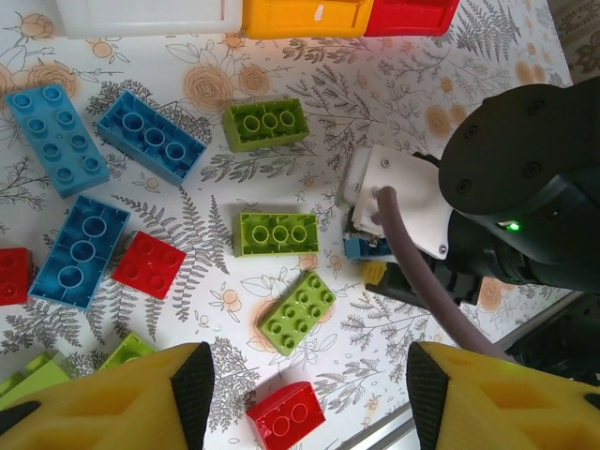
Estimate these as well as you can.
If this photo were printed as a transparency, would the white container at (86, 18) appear on the left or right when viewed face-down?
A. right
B. left
A
If you extend the line from the blue brick at (47, 116) through the green brick at (267, 124) beyond the green brick at (267, 124), does it keep heading left or right horizontally?
A. right
B. left
A
If this photo were rotated 180 degrees, would the blue brick at (47, 116) end up to the right or left of the green brick at (267, 124)?
A. right
B. left
A
